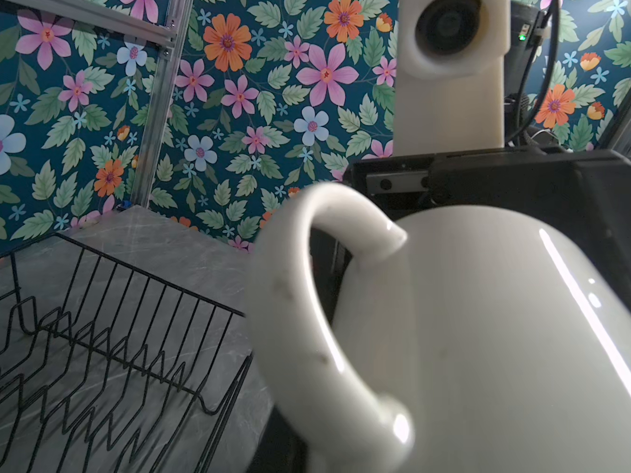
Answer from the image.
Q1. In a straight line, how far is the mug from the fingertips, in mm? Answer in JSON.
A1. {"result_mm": 63}

